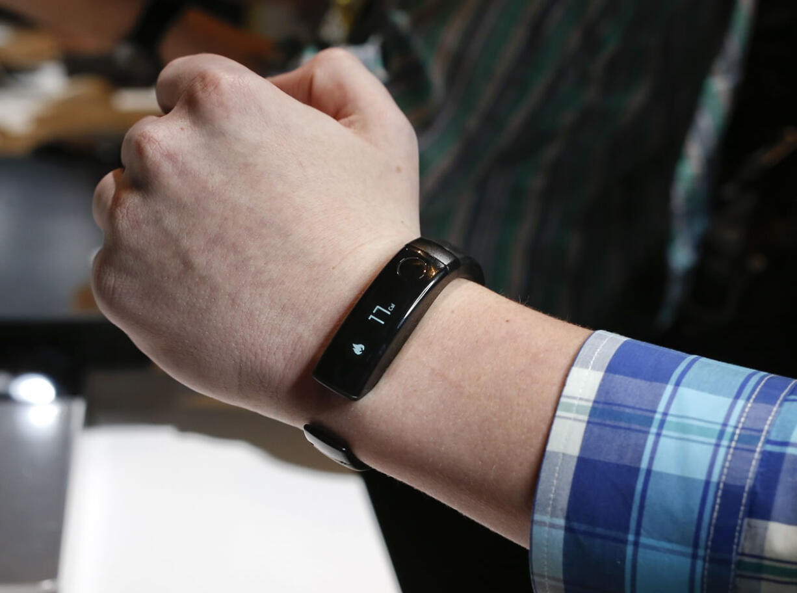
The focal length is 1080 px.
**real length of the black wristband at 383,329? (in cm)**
7.0cm

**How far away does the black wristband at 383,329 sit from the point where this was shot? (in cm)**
31.7cm

